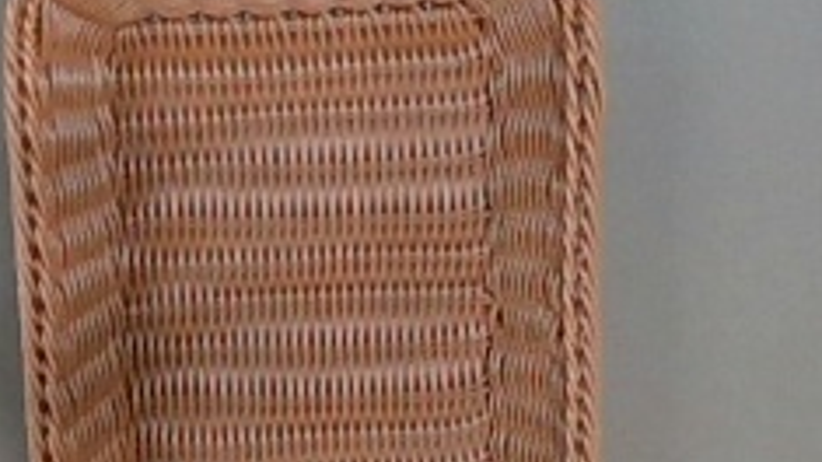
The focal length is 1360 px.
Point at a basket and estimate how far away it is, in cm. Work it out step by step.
Location: (309, 155)
Edges: (26, 334), (592, 314)
Span in pixels = sqrt((592 - 26)**2 + (334 - 314)**2) = 566 px
True span ~ 24.5 cm
Depth = focal length * true span / span in pixels = 1360 * 24.5 / 566 = 58.9 cm
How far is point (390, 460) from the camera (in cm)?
64.8
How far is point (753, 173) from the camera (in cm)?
62.3
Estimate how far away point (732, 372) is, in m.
0.638
